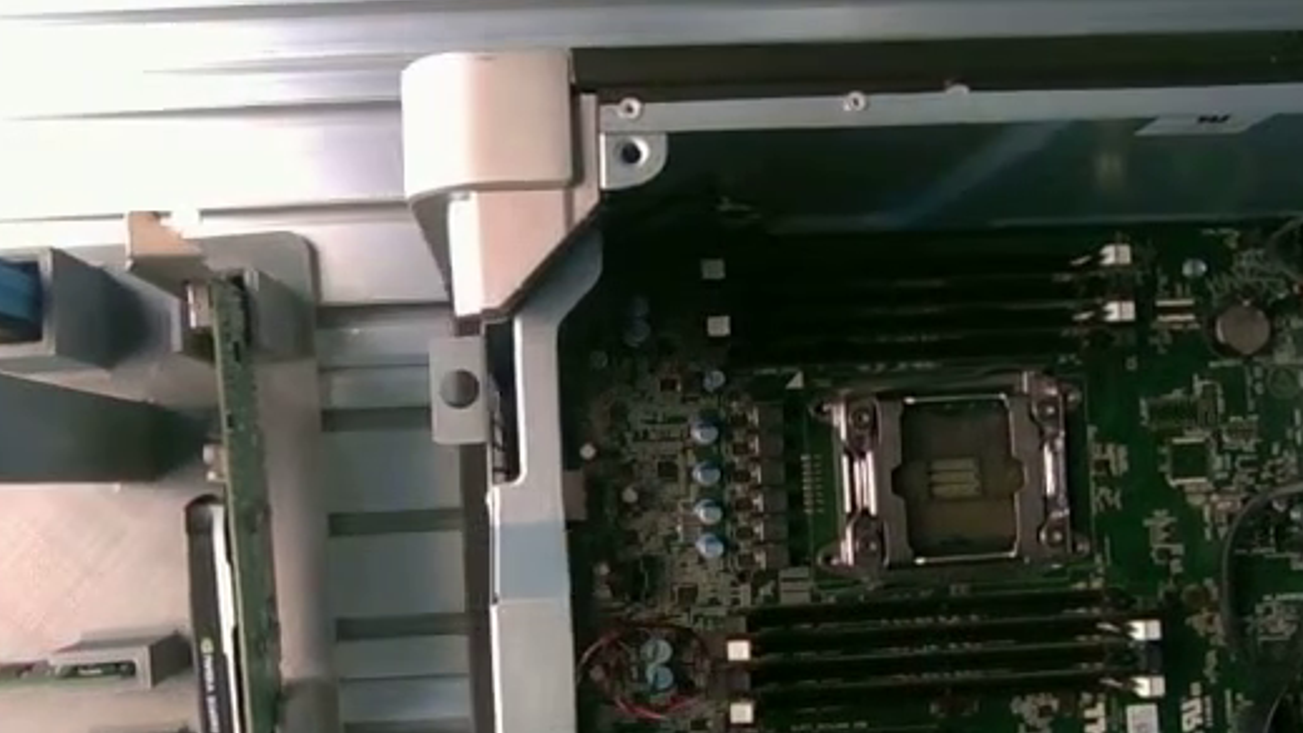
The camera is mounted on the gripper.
To fit around the processor socket, the fingers should spread 3 inches.
